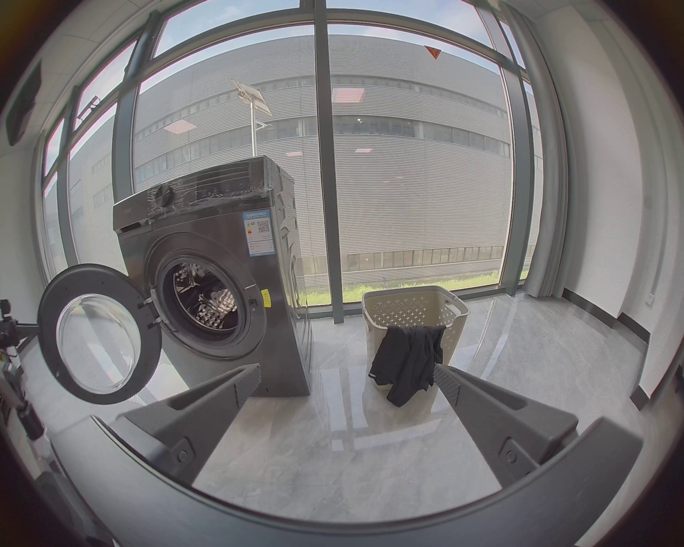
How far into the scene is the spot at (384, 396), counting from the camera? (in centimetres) 65.8
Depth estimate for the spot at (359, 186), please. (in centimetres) 100.5
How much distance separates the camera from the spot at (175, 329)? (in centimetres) 50.7
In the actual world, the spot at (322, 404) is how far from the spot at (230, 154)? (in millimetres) 1346
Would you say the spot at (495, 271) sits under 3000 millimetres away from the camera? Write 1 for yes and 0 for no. 1
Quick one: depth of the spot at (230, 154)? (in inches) 33.3
